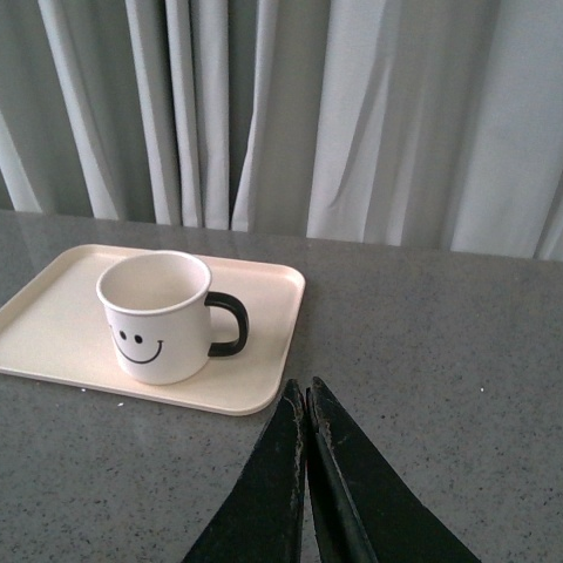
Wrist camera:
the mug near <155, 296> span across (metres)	0.10
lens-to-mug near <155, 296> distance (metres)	0.45
